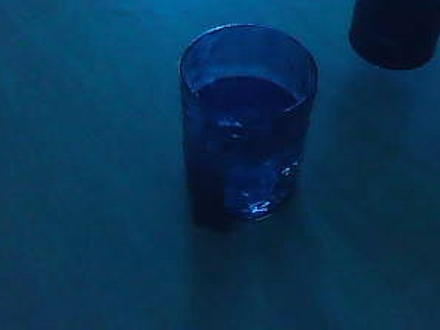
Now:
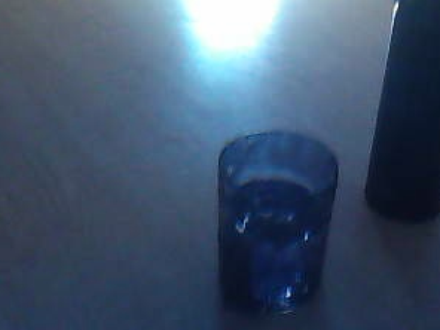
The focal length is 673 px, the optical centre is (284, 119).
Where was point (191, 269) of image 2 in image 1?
[155, 175]
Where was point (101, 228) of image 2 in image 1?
[51, 129]
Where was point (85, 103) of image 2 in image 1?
out of view
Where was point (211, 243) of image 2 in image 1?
[175, 142]
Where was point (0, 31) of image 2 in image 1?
out of view
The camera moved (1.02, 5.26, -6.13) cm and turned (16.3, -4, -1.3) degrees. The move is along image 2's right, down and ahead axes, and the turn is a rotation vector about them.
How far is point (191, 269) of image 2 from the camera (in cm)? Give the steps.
In image 1: (155, 175)
Lens distortion: small
With the camera's turn undone = (155, 175) rotated by (-16.3, 4, 1.3) degrees = (193, 374)
Parallax in y = 374 - 269 = 105 px
Pixels from centre = 374 - 119 = 255 px
Depth = (focal length * move down - pixels from centre * move ahead) / parallax = (673 * 5.26 - 255 * (-6.13)) / 105 = (3539.98 - (-1563.15)) / 105 = 5103.13 / 105 = 48.6 cm
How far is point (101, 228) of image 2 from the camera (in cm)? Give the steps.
In image 1: (51, 129)
Lens distortion: small
With the camera's turn undone = (51, 129) rotated by (-16.3, 4, 1.3) degrees = (91, 319)
Parallax in y = 319 - 228 = 91 px
Pixels from centre = 319 - 119 = 200 px
Depth = (focal length * move down - pixels from centre * move ahead) / parallax = (673 * 5.26 - 200 * (-6.13)) / 91 = (3539.98 - (-1226)) / 91 = 4765.98 / 91 = 52.4 cm
